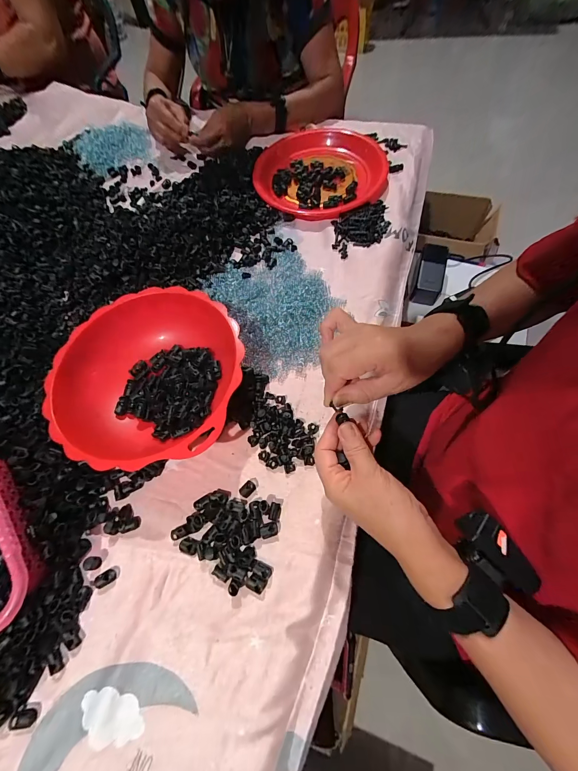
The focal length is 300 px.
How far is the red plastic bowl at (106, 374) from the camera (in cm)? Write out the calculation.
Opposite edges: (45, 379), (241, 379)
True span ≈ 26.2 cm
Span in pixels = 241 − 45 = 196 px
Depth = focal length × true span ÷ span in pixels = 300 × 26.2 ÷ 196 = 40.1 cm
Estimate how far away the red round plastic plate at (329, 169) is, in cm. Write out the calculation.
Opposite edges: (252, 174), (388, 174)
True span ≈ 27.7 cm
Span in pixels = 388 − 252 = 136 px
Depth = focal length × true span ÷ span in pixels = 300 × 27.7 ÷ 136 = 61.1 cm
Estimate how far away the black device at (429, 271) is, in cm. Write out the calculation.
Opposite edges: (435, 244), (423, 304)
True span ≈ 13.5 cm
Span in pixels = √((435 − 423)² + (304 − 244)²) = 61 px
Depth = focal length × true span ÷ span in pixels = 300 × 13.5 ÷ 61 = 66.4 cm
